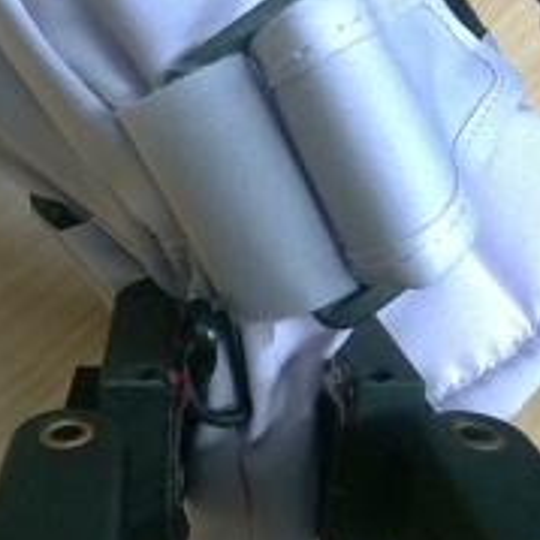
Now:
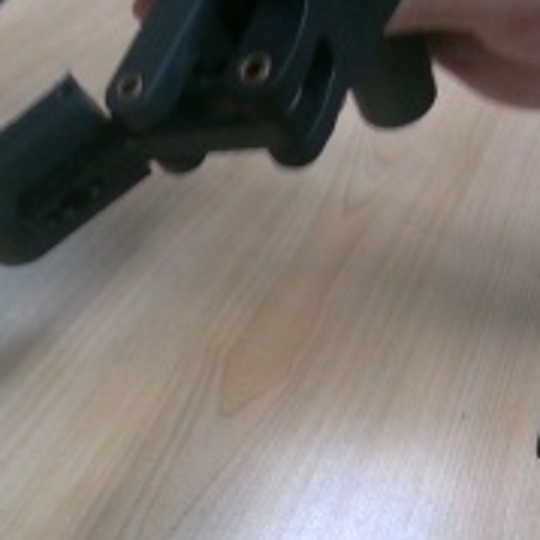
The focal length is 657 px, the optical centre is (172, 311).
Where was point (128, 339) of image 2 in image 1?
hidden
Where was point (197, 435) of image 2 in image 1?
out of view
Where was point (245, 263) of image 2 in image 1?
hidden
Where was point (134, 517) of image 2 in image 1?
out of view
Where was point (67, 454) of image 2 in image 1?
out of view
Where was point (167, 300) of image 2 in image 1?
hidden
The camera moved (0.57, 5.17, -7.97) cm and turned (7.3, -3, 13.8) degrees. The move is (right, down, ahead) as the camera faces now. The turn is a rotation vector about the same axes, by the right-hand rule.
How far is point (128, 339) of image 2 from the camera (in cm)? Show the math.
Match in image 1: hidden, so can't triangulate
Depth by eye ≈ 23.8 cm
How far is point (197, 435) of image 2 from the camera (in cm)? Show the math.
Match in image 1: out of view, so can't triangulate
Depth by eye ≈ 22.3 cm
